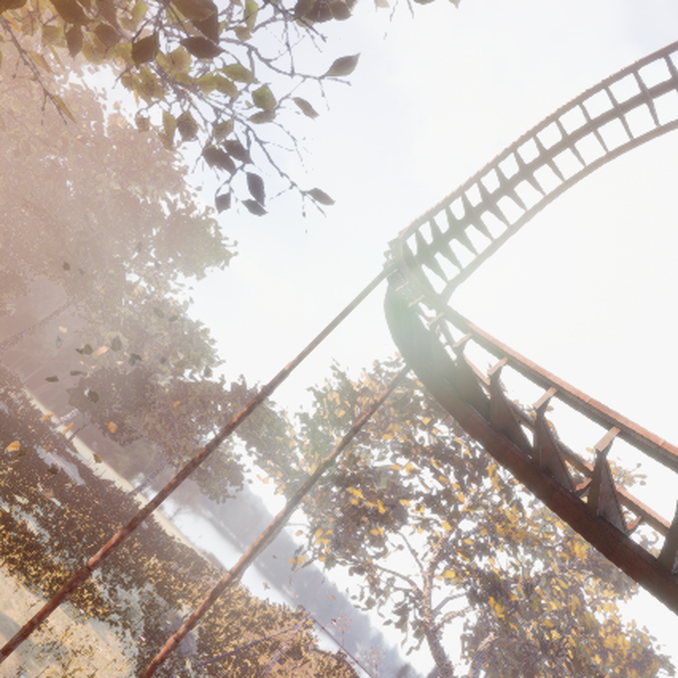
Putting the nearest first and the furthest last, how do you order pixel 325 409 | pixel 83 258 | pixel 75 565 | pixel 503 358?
pixel 503 358 < pixel 75 565 < pixel 83 258 < pixel 325 409

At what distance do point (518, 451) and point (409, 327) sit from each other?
4.04m

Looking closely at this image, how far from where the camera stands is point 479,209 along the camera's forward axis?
16.4 metres

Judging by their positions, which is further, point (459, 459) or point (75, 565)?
point (459, 459)

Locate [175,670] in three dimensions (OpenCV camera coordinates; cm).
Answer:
(-817, 1676, 2867)

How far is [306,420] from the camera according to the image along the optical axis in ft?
237

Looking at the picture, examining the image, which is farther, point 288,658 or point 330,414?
point 330,414

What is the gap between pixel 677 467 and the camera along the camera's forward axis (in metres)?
5.23

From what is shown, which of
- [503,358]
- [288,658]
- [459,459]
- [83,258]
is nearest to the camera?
[503,358]

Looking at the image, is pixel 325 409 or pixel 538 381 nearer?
pixel 538 381

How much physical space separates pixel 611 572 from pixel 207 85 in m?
54.5

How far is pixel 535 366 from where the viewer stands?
22.3 feet

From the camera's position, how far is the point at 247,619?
1690 inches

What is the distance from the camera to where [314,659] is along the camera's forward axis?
42.1 metres

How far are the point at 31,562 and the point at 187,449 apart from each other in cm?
4286

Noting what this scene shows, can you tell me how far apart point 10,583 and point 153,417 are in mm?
51656

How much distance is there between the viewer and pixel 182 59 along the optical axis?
9.33 metres

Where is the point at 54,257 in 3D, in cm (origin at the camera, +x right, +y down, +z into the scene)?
(-2874, -875, 5366)

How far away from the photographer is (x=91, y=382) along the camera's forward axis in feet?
147

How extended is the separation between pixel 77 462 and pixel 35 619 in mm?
44630

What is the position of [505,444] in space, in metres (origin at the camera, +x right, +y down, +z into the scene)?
(2.45, 1.49, 7.42)

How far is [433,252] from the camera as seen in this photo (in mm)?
15457

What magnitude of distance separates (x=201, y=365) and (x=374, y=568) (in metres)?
36.8
